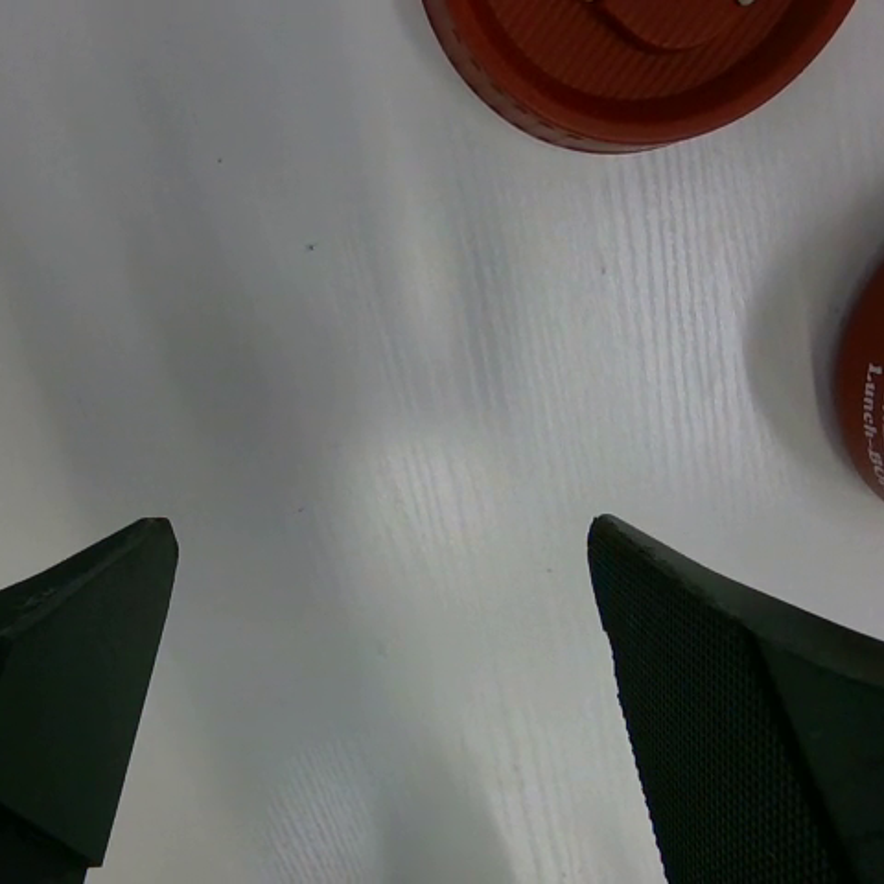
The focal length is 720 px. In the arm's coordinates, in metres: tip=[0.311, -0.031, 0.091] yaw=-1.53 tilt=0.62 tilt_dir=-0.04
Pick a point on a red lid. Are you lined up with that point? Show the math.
Red lid: pixel (592, 74)
Where the gripper would land if it went straight down: (364, 443)
Error right in the image ≈ 0.059 m
Error up in the image ≈ 0.102 m
Image right, in the arm's axes = (cos(yaw), sin(yaw)) = (cos(-1.53), sin(-1.53)) = (0.041, -0.999)
Image up, in the arm's axes = (-sin(yaw), cos(yaw)) = (0.999, 0.041)
Move = error right × image right + error up × image up = 0.059 × (0.041, -0.999) + 0.102 × (0.999, 0.041) = (0.104, -0.055) m
Target = tip + move = (0.311, -0.031) + (0.104, -0.055) = (0.415, -0.086) m
Length of the move = √(0.104² + (-0.055)²) = 0.118 m
Lined up (within 0.02 m)? 0.118 ≥ 0.02, so no
